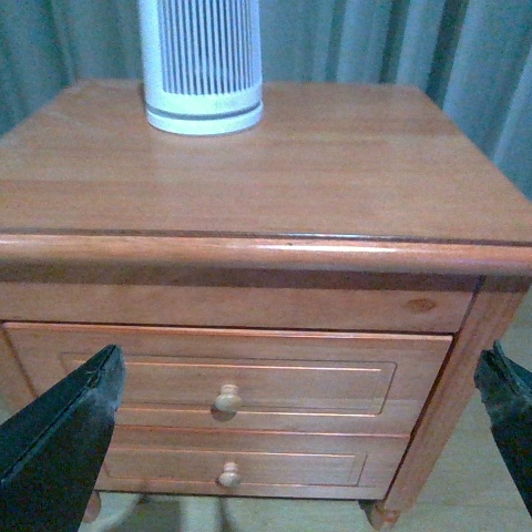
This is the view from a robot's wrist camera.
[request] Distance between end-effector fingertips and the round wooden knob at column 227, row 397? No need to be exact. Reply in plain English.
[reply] From the fingertips, the distance to the round wooden knob at column 227, row 397 comes to 0.31 m.
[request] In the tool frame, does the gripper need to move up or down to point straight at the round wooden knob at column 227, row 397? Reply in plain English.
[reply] For pointing at the round wooden knob at column 227, row 397, the required vertical shift in gripper coordinates is down.
